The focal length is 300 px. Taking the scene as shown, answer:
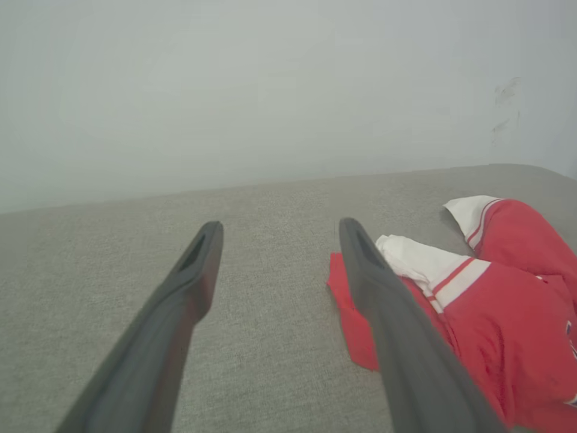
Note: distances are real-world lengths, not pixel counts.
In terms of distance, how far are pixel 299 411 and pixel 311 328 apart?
0.061 m

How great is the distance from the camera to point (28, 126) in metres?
0.479

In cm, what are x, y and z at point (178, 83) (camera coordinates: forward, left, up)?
(50.0, 19.0, 23.0)

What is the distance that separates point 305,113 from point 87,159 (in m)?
0.417

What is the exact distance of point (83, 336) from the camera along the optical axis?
230 millimetres

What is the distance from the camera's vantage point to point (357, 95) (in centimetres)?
59.3

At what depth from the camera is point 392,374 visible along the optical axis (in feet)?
0.205

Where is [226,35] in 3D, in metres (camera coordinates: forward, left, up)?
(0.479, 0.104, 0.303)

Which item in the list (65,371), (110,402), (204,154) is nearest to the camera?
(110,402)

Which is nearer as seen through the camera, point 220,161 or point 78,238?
point 78,238

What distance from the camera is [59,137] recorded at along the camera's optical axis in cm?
50.0

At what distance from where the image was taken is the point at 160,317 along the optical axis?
0.069 meters

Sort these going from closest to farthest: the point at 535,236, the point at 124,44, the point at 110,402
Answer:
the point at 110,402 < the point at 535,236 < the point at 124,44

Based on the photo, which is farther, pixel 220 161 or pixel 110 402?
pixel 220 161

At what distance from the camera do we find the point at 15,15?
1.303 ft

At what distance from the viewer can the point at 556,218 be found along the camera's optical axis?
0.391m

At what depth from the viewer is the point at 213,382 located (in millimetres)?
205

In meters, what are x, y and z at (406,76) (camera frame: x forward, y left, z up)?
(0.599, -0.248, 0.294)

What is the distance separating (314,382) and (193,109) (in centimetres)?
48.7

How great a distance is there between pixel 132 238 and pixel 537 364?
0.371 meters

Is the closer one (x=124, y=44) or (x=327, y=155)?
(x=124, y=44)

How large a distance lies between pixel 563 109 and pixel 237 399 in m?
1.066

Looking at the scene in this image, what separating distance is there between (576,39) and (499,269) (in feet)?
2.768
